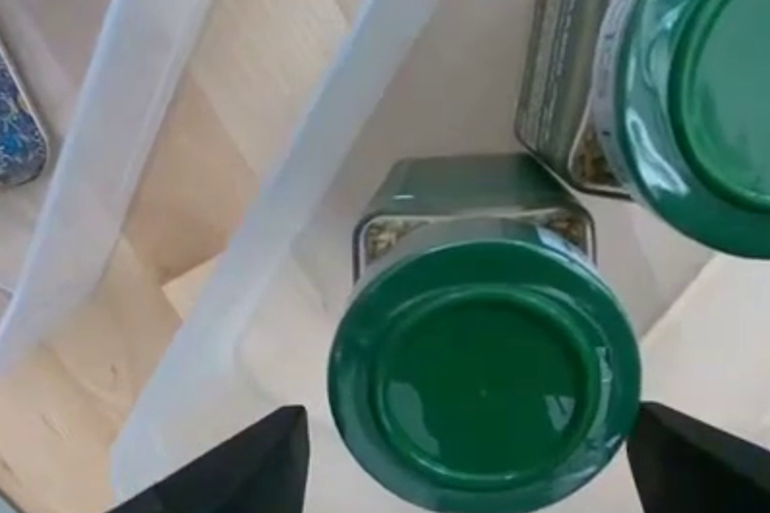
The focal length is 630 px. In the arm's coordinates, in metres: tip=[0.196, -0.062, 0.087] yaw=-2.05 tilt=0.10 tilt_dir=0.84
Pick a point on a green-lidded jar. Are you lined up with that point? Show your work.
Green-lidded jar: pixel (484, 372)
Where the gripper would land: (472, 426)
Error right in the picture ≈ 0.001 m
Error up in the picture ≈ 0.016 m
Picture right, in the arm's axes = (cos(yaw), sin(yaw)) = (cos(-2.05), sin(-2.05)) = (-0.461, -0.887)
Picture up, in the arm's axes = (-sin(yaw), cos(yaw)) = (0.887, -0.461)
Move = error right × picture right + error up × picture up = 0.001 × (-0.461, -0.887) + 0.016 × (0.887, -0.461) = (0.014, -0.008) m
New position = tip + move = (0.196, -0.062) + (0.014, -0.008) = (0.210, -0.070) m
Distance to move = √(0.014² + (-0.008)²) = 0.016 m
Lined up (within 0.02 m)? 0.016 < 0.02, so yes
